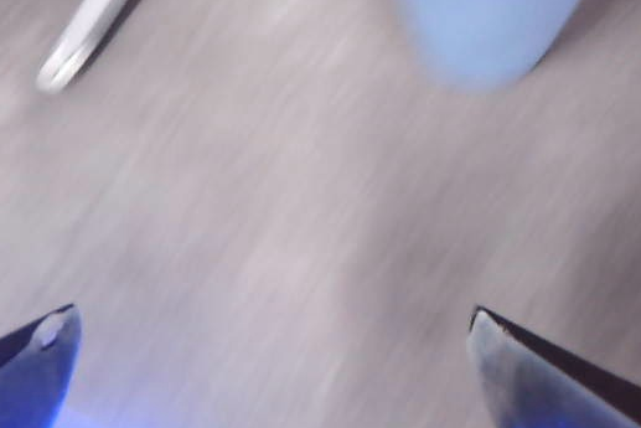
To swap the brush handle located at x=108, y=3 and the cup located at x=491, y=3, which way should someone at the camera slide the cup located at x=491, y=3, left or right?

Left

If you read the photo like a line of Hebrew text, does the cup located at x=491, y=3 come before or after the middle?

Before

In the camera view, which side of the brush handle located at x=108, y=3, right or left, faces toward the gripper?

Right

Applying a synthetic depth-of-field filter focused right near the lens, which would lose more detail, the brush handle located at x=108, y=3 or the cup located at x=491, y=3?

The brush handle

